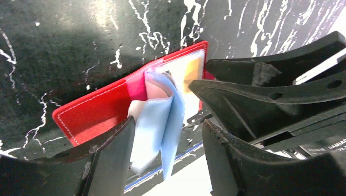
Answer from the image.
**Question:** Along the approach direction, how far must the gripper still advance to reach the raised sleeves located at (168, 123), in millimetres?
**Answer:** 6 mm

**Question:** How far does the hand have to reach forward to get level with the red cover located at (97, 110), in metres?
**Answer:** 0.006 m

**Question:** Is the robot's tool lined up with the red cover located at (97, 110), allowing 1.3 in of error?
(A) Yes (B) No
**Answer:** (B) No

